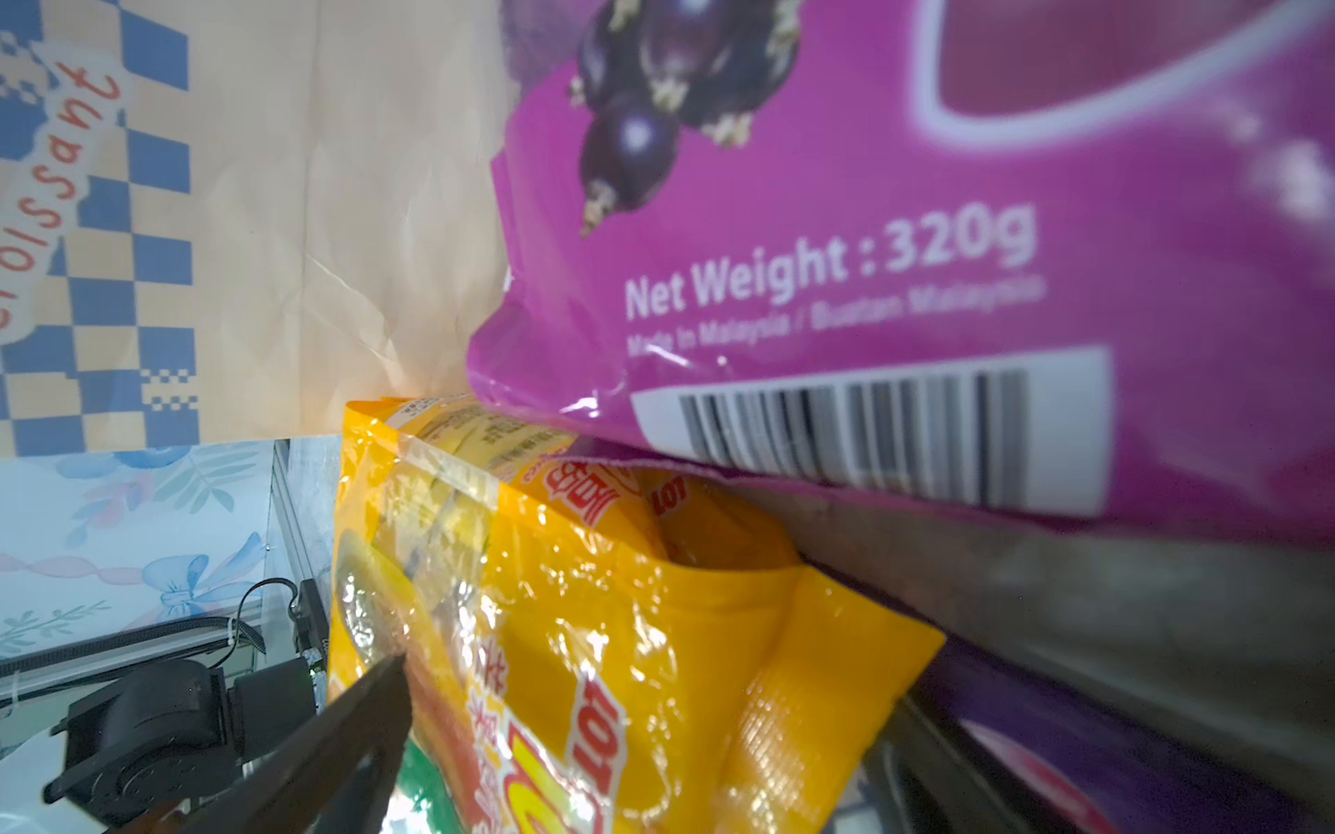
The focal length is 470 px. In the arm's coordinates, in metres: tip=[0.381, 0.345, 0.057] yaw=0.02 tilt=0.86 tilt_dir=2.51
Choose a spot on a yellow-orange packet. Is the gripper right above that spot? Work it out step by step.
Yellow-orange packet: pixel (614, 613)
Going straight down, the gripper lands at: (641, 684)
Error right in the image ≈ 0.013 m, after correcting for the viewing angle (in raw pixels, the point is left of the landing spot)
Error up in the image ≈ 0.022 m
Image right, in the arm's axes = (cos(yaw), sin(yaw)) = (cos(0.02), sin(0.02)) = (1.000, 0.020)
Image up, in the arm's axes = (-sin(yaw), cos(yaw)) = (-0.020, 1.000)
Move = error right * image right + error up * image up = 0.013 * (1.000, 0.020) + 0.022 * (-0.020, 1.000) = (0.013, 0.022) m
Goal = tip + move = (0.381, 0.345) + (0.013, 0.022) = (0.394, 0.367) m
Length of the move = sqrt(0.013^2 + 0.022^2) = 0.026 m
Lined up (within 0.02 m)? 0.026 >= 0.02, so no
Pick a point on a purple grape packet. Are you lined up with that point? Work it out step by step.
Purple grape packet: pixel (866, 254)
Going straight down, the gripper lands at: (641, 684)
Error right in the image ≈ 0.050 m
Error up in the image ≈ 0.065 m
Image right, in the arm's axes = (cos(yaw), sin(yaw)) = (cos(0.02), sin(0.02)) = (1.000, 0.020)
Image up, in the arm's axes = (-sin(yaw), cos(yaw)) = (-0.020, 1.000)
Move = error right * image right + error up * image up = 0.050 * (1.000, 0.020) + 0.065 * (-0.020, 1.000) = (0.049, 0.066) m
Goal = tip + move = (0.381, 0.345) + (0.049, 0.066) = (0.430, 0.411) m
Length of the move = sqrt(0.049^2 + 0.066^2) = 0.082 m
Lined up (within 0.02 m)? 0.082 >= 0.02, so no
